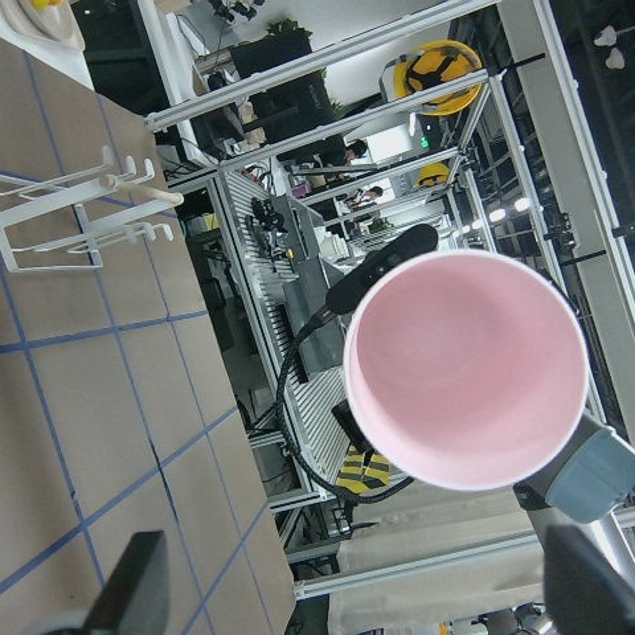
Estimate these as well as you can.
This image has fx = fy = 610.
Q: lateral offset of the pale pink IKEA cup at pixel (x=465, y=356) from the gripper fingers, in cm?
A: right: 7.1 cm
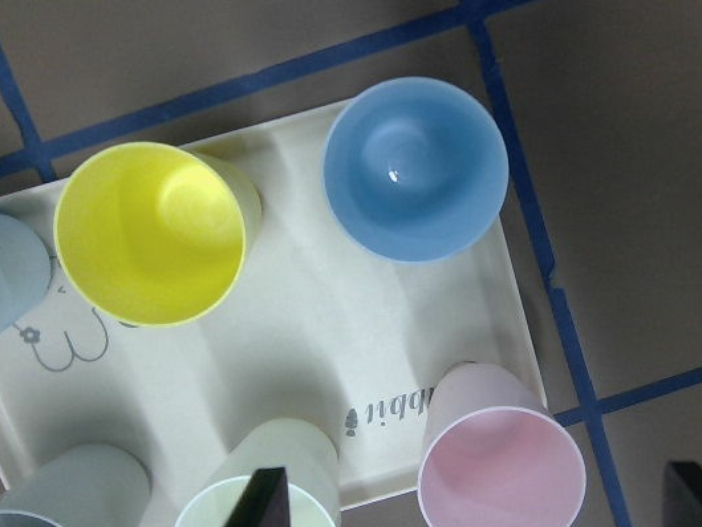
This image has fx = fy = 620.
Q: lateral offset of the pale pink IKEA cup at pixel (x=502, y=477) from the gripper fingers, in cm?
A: right: 2.9 cm
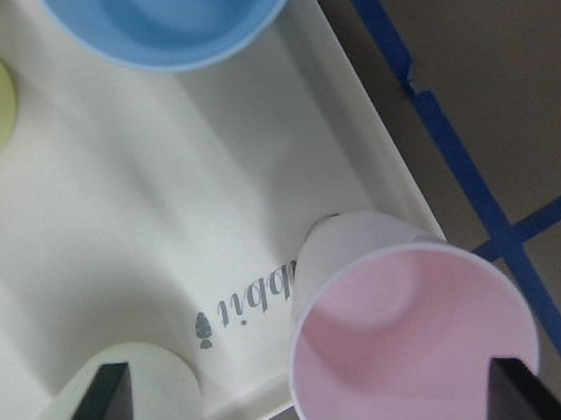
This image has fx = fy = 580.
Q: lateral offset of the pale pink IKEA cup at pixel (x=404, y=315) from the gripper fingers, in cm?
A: right: 5.0 cm
